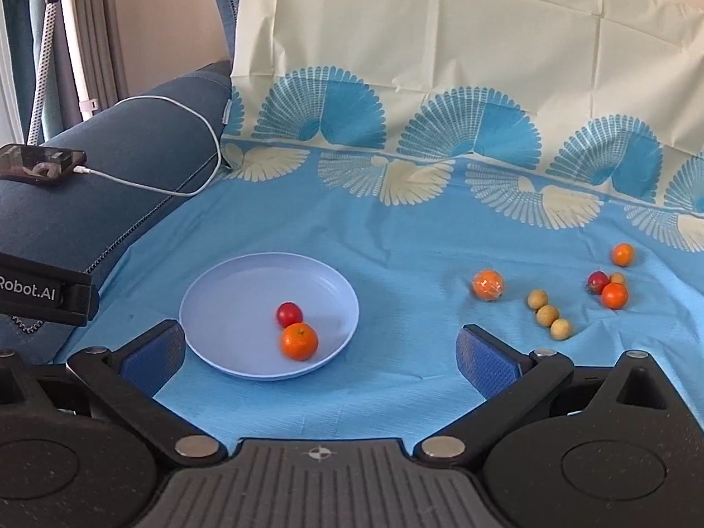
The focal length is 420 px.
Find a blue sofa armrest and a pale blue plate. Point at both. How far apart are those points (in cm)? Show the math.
Blue sofa armrest: pixel (78, 224), depth ≈ 45.1 cm
Pale blue plate: pixel (228, 310), depth ≈ 46.1 cm
Gap in the image plane ≈ 21.4 cm
Depth gap = 46.1 − 45.1 = 1.0 cm
Total distance = √(gap in the image plane² + depth gap²) = √(21.4² + 1.0²) = 21.4 cm
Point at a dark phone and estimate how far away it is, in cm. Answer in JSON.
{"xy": [32, 164], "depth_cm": 43.3}
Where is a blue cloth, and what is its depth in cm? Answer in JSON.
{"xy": [345, 224], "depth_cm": 61.1}
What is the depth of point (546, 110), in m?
0.67
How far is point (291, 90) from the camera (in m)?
0.77
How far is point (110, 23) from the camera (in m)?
0.97
